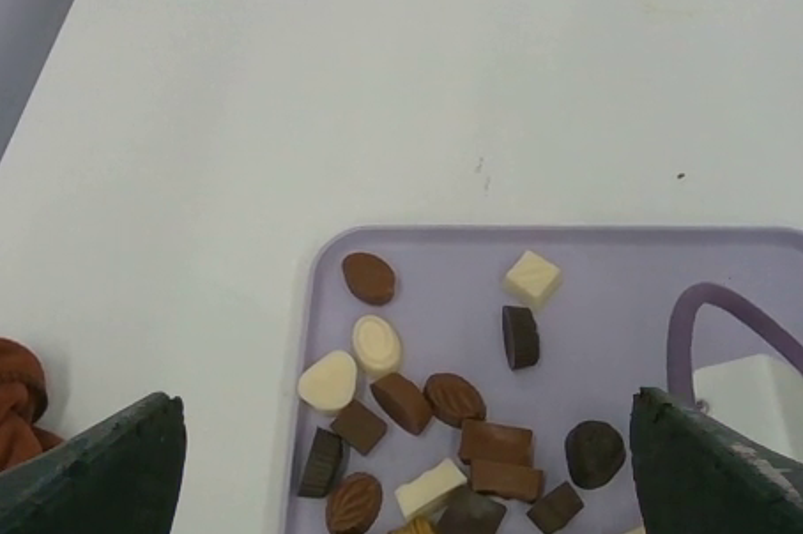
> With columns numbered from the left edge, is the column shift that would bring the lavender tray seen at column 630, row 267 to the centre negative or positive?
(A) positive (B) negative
(B) negative
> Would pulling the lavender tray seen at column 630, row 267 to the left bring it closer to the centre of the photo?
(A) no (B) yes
(B) yes
